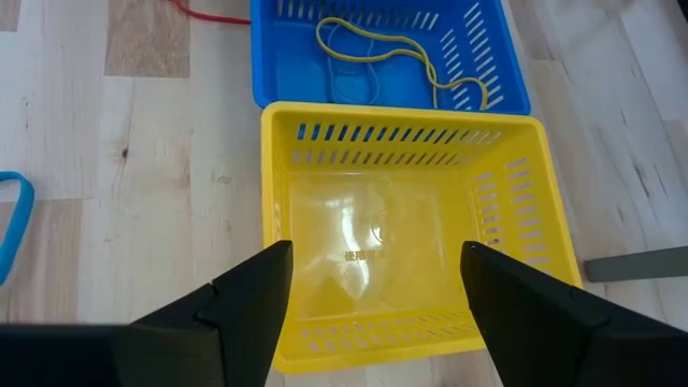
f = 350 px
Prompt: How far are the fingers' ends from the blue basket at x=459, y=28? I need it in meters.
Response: Around 0.204 m.

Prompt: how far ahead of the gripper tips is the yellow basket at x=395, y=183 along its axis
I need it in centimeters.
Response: Around 11.5 cm.

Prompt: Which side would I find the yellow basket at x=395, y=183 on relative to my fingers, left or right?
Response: Right.

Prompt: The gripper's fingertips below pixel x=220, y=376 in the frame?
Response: No.

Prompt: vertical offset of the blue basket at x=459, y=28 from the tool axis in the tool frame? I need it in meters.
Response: Up by 0.079 m.

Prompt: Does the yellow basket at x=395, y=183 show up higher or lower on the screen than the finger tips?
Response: Higher.

